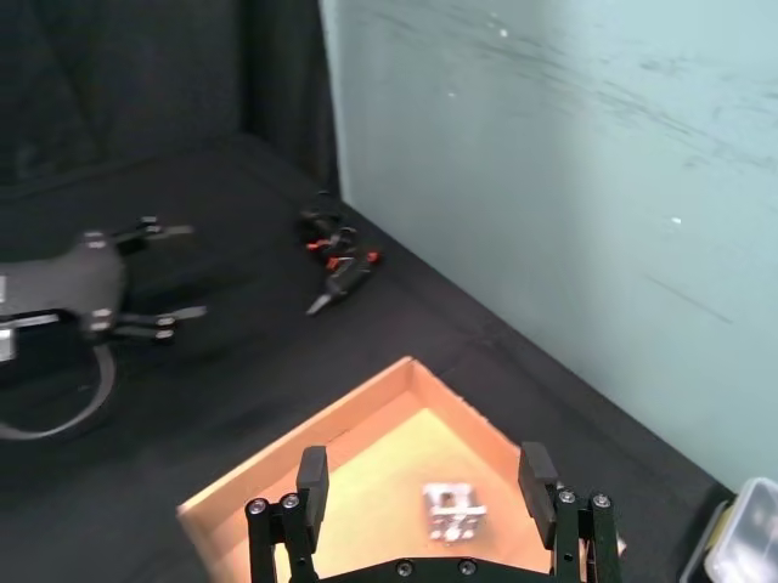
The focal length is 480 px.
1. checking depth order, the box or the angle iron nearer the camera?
angle iron
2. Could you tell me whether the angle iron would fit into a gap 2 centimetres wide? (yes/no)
No
